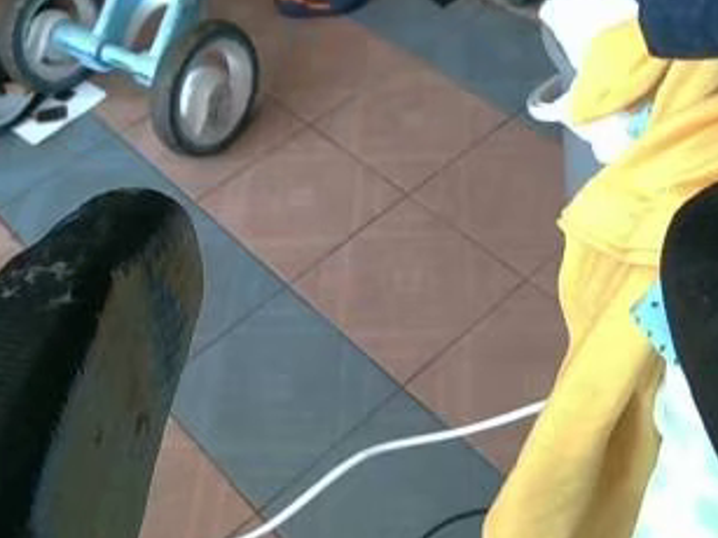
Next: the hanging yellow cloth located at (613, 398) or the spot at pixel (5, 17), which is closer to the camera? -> The hanging yellow cloth located at (613, 398).
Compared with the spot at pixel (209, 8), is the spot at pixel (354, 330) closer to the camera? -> Yes.
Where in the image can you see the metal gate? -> I don't see the metal gate anywhere in the frame.
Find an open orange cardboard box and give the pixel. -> I can't see the open orange cardboard box here.
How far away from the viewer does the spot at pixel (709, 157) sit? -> Approx. 25.8cm.
